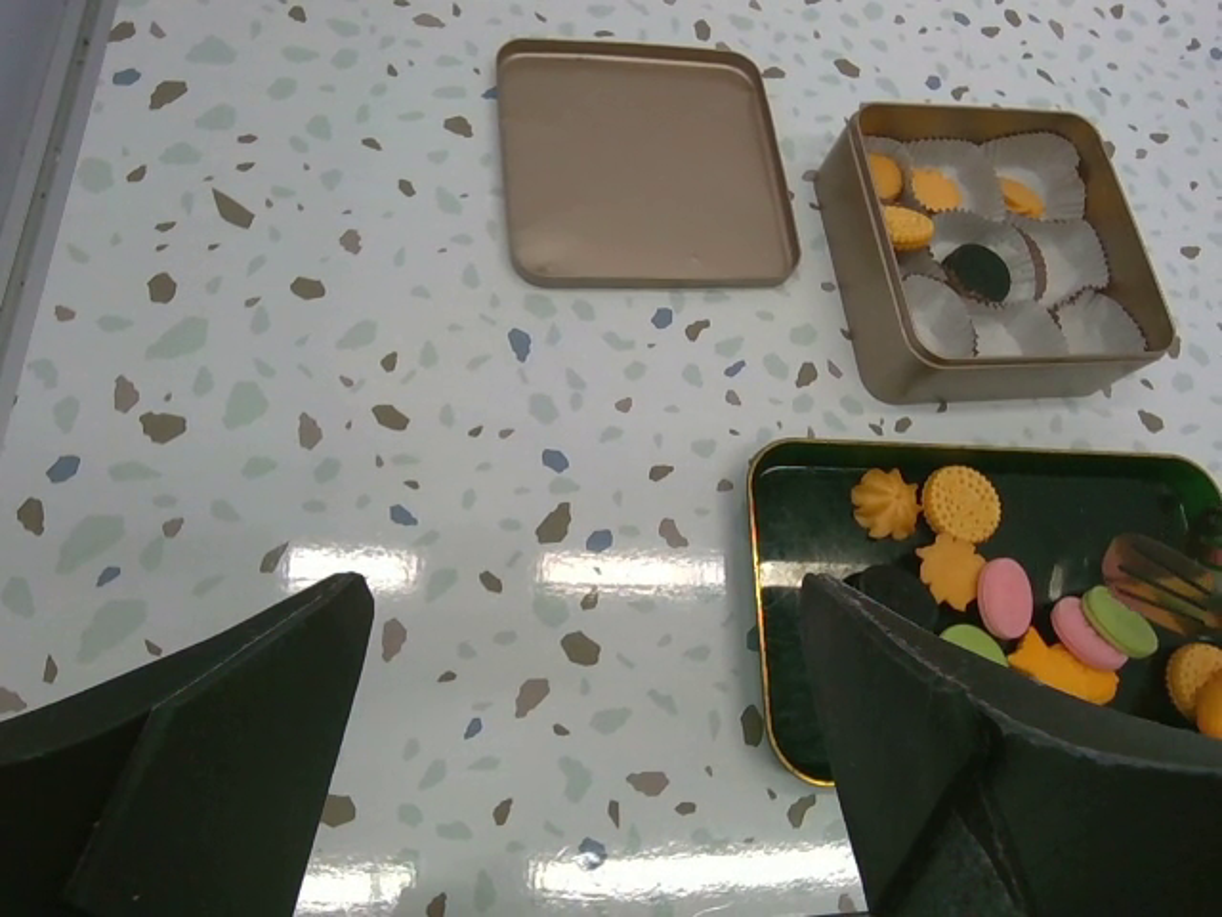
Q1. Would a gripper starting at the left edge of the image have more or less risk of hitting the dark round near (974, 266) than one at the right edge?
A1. less

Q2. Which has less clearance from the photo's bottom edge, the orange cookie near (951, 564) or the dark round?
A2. the orange cookie

